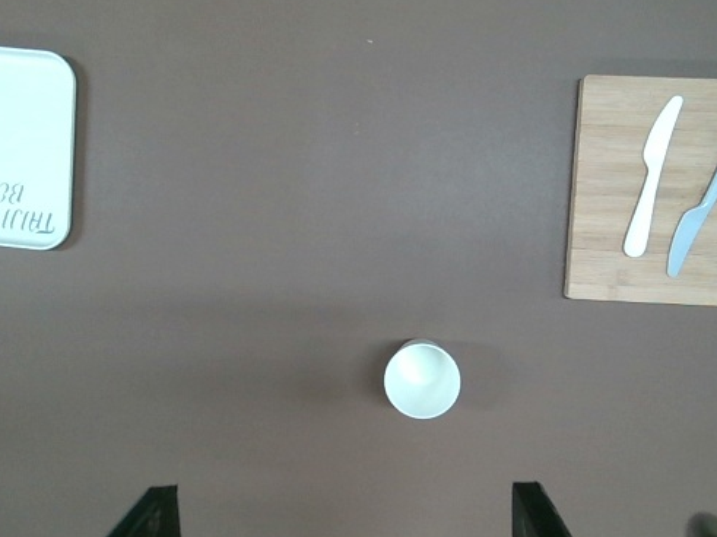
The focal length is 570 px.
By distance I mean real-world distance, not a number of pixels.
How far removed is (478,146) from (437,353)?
23.1 cm

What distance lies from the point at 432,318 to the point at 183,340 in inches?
11.37

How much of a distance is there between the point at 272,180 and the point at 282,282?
0.377ft

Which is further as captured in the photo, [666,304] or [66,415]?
[66,415]

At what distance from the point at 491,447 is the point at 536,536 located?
0.55m

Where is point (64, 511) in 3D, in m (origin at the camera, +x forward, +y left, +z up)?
(0.687, 0.356, -0.296)

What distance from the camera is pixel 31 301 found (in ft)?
2.21

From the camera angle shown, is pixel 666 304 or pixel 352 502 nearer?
pixel 666 304

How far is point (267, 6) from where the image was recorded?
626mm

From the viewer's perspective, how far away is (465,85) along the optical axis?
24.11 inches

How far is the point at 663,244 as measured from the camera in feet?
1.95

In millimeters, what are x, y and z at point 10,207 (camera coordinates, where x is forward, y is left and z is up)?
(662, 397, 69)

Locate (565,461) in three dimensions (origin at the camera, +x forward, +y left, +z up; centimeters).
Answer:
(62.8, -23.8, -22.2)

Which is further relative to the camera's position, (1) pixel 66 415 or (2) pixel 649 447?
(1) pixel 66 415

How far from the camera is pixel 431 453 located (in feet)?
2.11

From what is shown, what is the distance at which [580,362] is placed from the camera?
0.62 meters

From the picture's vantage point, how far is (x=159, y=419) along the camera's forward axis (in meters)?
0.67

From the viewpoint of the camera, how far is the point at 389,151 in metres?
0.62

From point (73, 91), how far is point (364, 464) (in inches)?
21.07

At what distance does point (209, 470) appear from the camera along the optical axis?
66.7 cm

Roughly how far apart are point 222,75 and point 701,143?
1.712 ft
